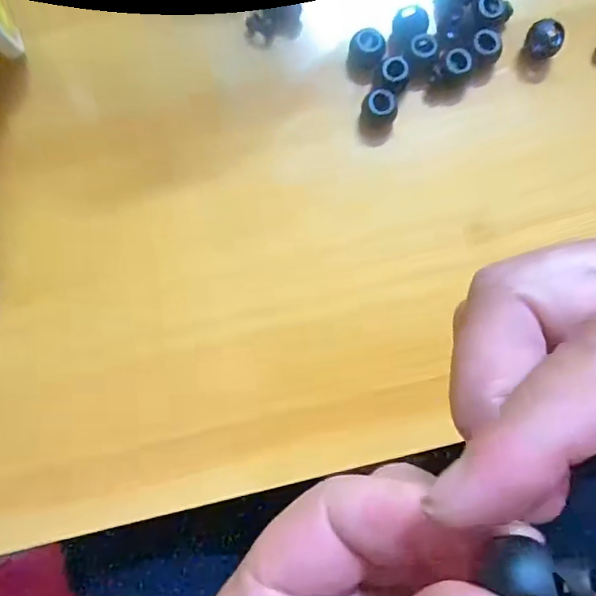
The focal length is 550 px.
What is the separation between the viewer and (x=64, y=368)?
0.265m

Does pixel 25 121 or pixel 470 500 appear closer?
pixel 470 500

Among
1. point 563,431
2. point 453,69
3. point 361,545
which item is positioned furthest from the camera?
point 453,69

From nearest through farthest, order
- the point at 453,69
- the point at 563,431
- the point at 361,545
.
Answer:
the point at 563,431 < the point at 361,545 < the point at 453,69

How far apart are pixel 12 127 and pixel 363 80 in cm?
15.8

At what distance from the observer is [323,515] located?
0.124m

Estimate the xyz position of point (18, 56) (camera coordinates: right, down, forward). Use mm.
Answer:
(-121, -105, 241)

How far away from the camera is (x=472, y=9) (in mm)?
241

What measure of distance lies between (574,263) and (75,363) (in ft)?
0.745

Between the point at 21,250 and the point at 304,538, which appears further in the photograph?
the point at 21,250

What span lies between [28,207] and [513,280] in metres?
0.218

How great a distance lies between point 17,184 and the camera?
0.247 meters

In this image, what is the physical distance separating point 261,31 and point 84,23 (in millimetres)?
82

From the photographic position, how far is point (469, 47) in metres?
0.239

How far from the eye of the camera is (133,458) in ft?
0.924

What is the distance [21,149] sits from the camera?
0.247 metres

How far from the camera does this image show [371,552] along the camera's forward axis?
11.9 cm

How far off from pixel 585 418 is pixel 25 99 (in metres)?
0.255

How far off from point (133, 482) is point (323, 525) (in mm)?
186

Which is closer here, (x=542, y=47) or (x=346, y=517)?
(x=346, y=517)

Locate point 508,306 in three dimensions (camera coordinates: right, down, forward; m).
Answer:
(0.044, 0.002, 0.115)

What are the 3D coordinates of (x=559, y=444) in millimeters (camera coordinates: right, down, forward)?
(43, 24, 92)

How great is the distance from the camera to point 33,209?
25.1cm
